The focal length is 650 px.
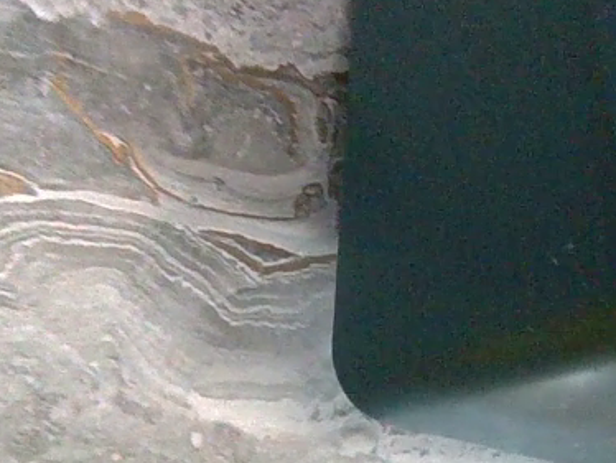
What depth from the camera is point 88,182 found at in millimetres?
119

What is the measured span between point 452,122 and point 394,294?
0.107 ft

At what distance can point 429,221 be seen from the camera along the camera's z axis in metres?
0.114

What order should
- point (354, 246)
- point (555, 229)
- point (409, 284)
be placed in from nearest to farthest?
1. point (555, 229)
2. point (409, 284)
3. point (354, 246)

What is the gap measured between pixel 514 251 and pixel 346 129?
7.1 cm

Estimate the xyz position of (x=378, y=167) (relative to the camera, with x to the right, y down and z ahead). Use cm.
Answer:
(1.5, -1.3, 13.4)

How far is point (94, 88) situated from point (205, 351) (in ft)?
0.170

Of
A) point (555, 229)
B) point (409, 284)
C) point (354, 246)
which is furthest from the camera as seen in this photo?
point (354, 246)

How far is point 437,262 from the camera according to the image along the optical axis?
4.30 inches

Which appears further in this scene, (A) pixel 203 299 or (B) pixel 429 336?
(A) pixel 203 299

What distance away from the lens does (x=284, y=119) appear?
0.147 metres

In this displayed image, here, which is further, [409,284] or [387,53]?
[387,53]

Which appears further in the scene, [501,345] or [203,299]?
[203,299]

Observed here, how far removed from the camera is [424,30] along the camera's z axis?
0.132 metres

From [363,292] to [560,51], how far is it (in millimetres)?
56

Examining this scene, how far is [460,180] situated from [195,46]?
62 mm

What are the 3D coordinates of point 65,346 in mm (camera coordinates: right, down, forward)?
(-40, 19, 111)

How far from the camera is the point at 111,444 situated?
0.112 m

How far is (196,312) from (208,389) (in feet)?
0.049

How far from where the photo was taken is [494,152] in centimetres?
10.5

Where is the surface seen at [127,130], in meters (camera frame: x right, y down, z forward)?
(-0.033, -0.018, 0.125)

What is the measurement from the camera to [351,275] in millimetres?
132

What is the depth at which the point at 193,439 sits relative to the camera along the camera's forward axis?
0.394 ft
